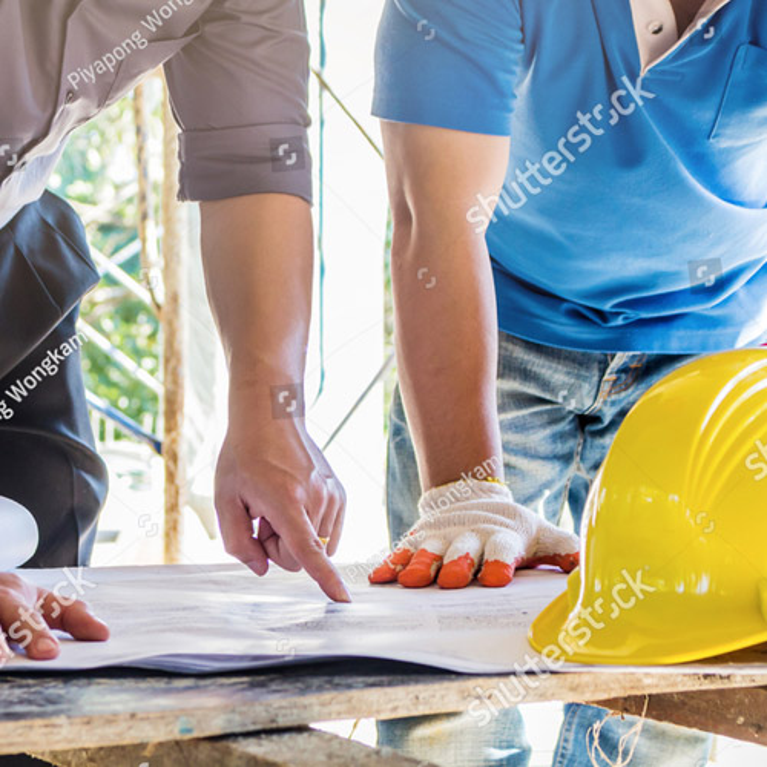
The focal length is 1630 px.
The white work glove at pixel <474, 539> is at a depth of 4.7 feet.
The shirt cuff at pixel <244, 161> is at a depth of 5.0 feet.
Point <16, 422> is at a depth of 5.3 feet.
Point <402, 304> is at a depth of 5.8 feet.
Point <54, 207> is at a depth of 5.5 feet.
Point <292, 144> is at a depth of 5.0 feet.
distance from the white work glove at pixel <474, 539> to the shirt cuff at pixel <244, 161> is roughly 1.4 feet
